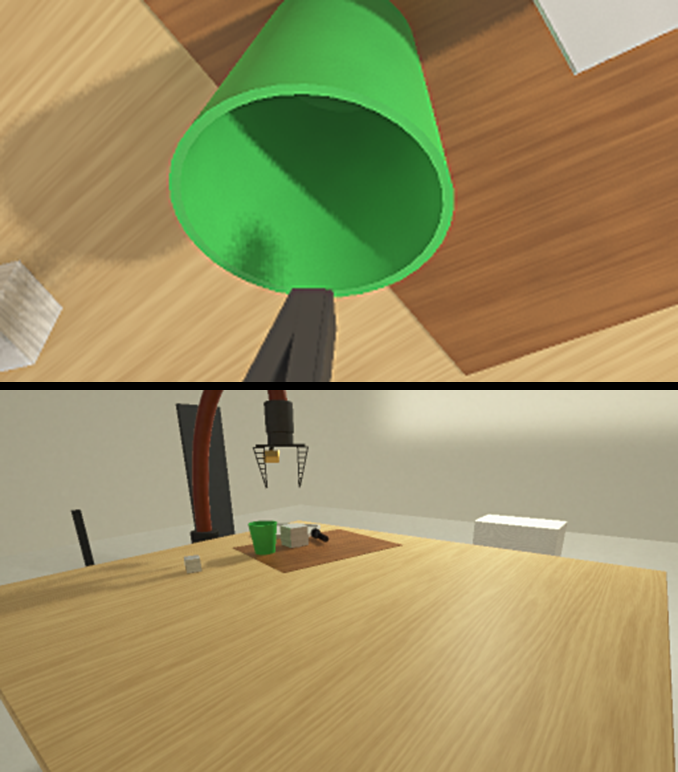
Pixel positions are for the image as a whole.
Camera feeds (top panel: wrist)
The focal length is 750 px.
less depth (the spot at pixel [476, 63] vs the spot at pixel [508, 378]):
the spot at pixel [476, 63]
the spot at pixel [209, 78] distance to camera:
28.6 centimeters
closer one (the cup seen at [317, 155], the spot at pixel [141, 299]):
the cup seen at [317, 155]
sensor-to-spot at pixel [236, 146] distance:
24.4 centimeters
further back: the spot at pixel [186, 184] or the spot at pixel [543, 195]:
the spot at pixel [543, 195]
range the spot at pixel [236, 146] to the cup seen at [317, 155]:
3.4 centimeters
